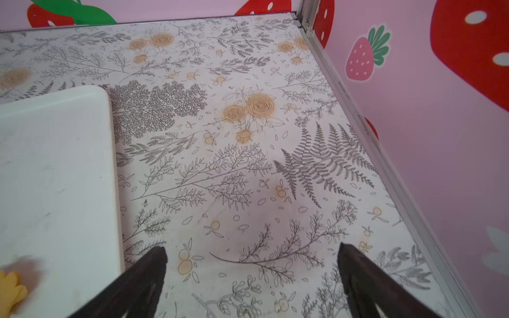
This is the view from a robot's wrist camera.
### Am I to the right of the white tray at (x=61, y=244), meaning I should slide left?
yes

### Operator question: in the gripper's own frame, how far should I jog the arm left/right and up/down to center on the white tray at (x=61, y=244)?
182 millimeters to the left and 58 millimeters down

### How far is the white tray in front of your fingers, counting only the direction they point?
52 millimeters

